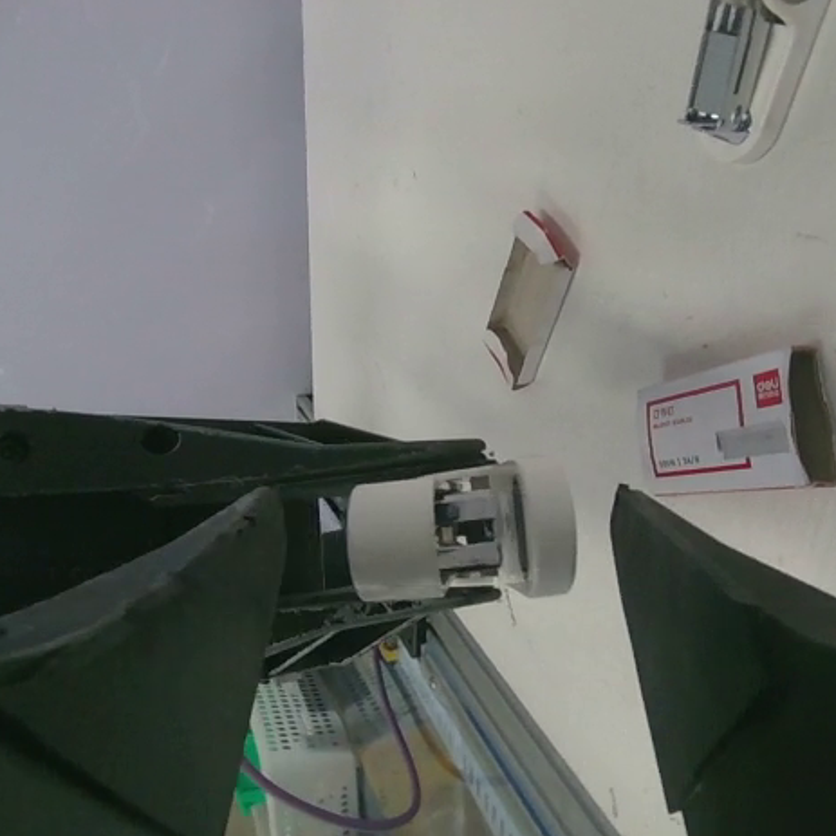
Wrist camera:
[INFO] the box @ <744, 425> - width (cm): 3.7
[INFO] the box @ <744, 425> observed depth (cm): 20.6
